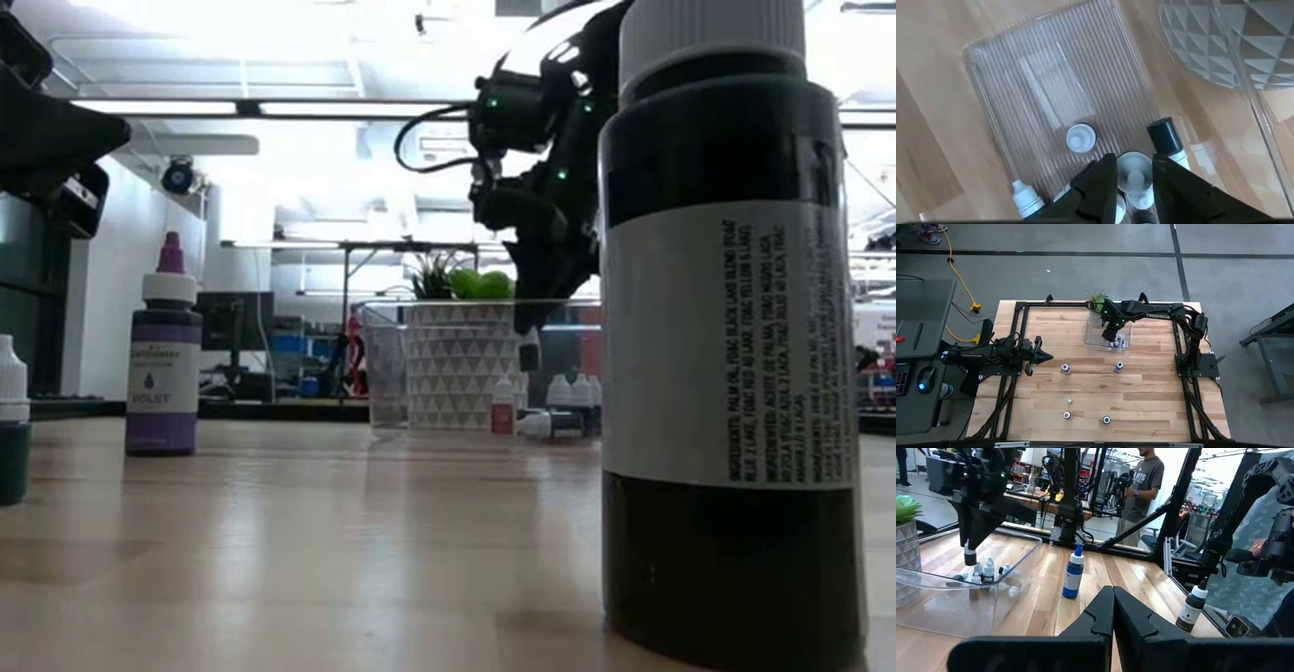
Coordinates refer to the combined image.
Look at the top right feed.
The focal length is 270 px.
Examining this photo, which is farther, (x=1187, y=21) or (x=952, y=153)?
(x=952, y=153)

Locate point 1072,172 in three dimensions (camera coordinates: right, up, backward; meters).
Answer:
(-0.017, -0.045, -0.199)

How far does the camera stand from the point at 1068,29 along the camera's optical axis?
200 mm

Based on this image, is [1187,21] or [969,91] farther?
[969,91]

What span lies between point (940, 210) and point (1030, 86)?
0.388 feet

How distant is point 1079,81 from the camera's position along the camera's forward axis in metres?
0.199

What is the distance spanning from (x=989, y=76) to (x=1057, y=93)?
0.054m

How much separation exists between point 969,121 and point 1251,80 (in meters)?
0.194

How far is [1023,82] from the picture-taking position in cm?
20.3

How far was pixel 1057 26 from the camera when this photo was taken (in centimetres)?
20.1

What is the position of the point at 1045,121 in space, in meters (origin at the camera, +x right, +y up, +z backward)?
(-0.036, -0.007, -0.201)

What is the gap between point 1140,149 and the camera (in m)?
0.194

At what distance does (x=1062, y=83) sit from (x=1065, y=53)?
0.072ft

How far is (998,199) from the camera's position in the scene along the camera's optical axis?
0.671 feet

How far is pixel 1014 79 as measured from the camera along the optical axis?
20.3 cm

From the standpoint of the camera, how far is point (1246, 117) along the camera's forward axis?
0.189 metres
